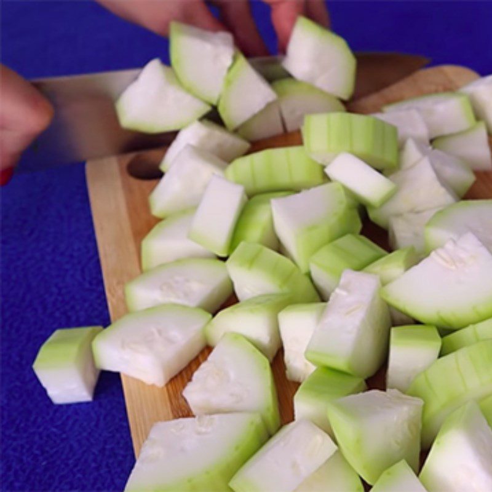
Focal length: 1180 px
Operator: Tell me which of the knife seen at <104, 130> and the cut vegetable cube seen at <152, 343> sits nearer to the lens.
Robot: cut vegetable cube
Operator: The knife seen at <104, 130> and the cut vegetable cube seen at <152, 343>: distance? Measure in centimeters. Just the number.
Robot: 14.8
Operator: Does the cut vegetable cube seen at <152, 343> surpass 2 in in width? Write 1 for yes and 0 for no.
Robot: 0
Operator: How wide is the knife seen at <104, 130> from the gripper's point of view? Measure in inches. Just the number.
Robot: 1.5
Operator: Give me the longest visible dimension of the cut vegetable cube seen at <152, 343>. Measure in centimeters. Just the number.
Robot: 4.7
